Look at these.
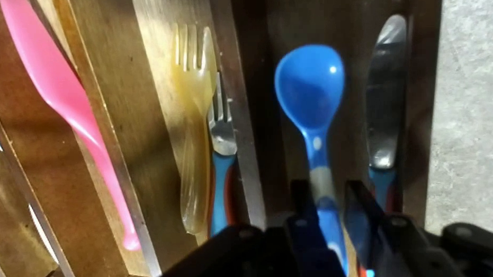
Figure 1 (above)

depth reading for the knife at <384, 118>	17 cm
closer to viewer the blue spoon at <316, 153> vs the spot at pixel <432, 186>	the blue spoon at <316, 153>
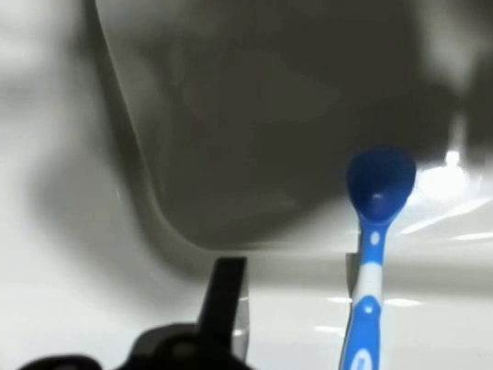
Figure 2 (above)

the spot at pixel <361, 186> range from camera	24 cm
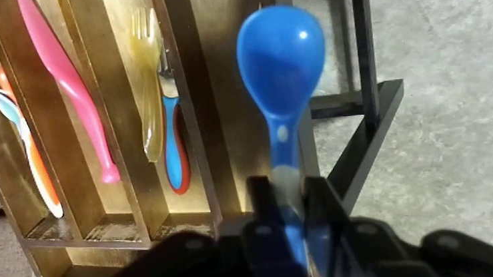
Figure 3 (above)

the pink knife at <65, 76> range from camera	38 cm
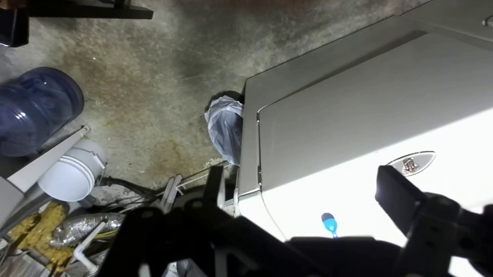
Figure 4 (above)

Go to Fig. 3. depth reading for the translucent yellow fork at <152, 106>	39 cm
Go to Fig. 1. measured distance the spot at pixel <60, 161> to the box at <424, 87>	21 cm
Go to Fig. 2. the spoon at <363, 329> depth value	27 cm
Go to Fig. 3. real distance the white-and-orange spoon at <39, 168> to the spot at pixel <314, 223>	36 cm
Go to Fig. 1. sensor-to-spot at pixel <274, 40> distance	18 cm
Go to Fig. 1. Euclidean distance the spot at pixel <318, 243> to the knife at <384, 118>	8 cm
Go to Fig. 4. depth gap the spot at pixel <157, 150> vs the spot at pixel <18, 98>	47 cm
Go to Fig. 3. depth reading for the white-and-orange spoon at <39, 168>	44 cm
